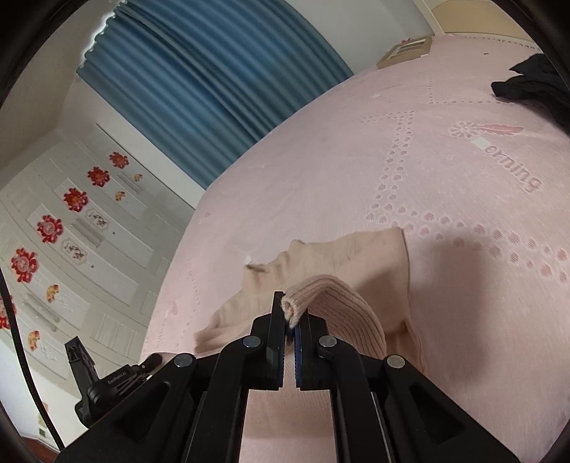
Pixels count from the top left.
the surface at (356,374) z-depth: 0.2 feet.
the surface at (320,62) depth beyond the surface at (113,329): 0.9 feet.
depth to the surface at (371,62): 4.5 feet.
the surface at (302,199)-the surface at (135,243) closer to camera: The surface at (302,199).
